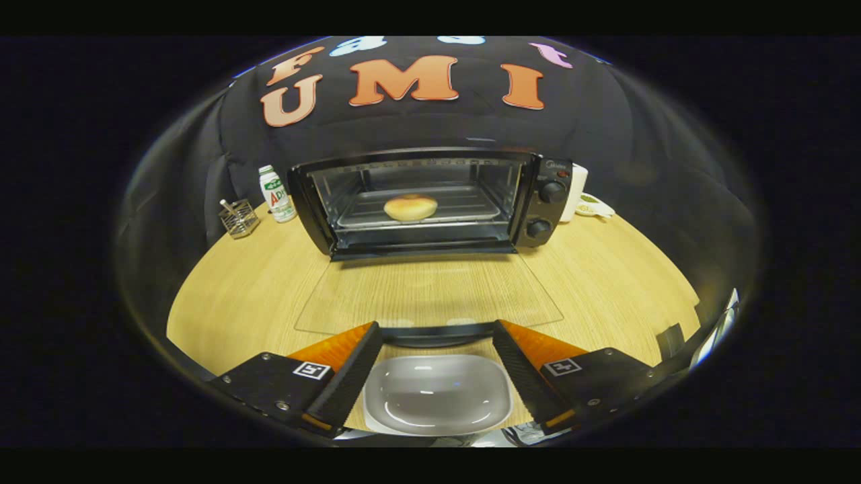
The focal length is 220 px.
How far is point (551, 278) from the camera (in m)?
0.310
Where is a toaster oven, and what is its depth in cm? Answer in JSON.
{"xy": [548, 202], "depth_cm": 26.1}
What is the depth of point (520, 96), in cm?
54.8
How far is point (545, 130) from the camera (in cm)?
64.1
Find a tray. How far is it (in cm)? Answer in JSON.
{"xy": [471, 205], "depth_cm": 35.3}
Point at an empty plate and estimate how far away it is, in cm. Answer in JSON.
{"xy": [437, 396], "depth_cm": 16.9}
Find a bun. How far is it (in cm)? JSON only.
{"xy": [410, 207], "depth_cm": 29.4}
